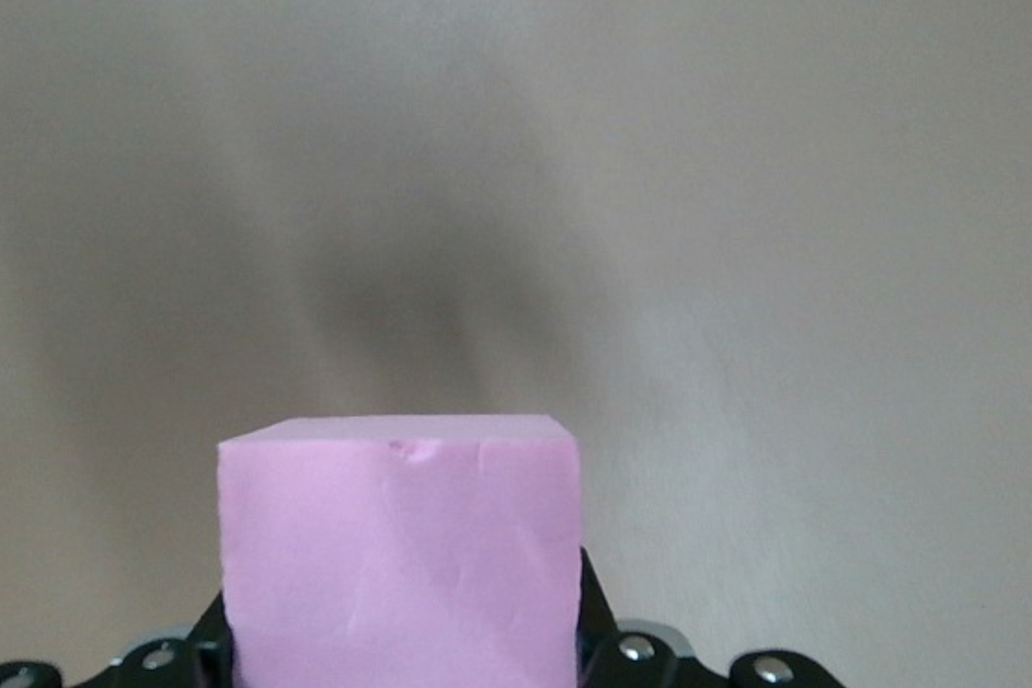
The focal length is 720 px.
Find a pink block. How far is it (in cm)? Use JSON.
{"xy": [400, 551], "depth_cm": 12.0}
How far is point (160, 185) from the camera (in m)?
0.367
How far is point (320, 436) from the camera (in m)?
0.131
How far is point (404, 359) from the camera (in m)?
0.345
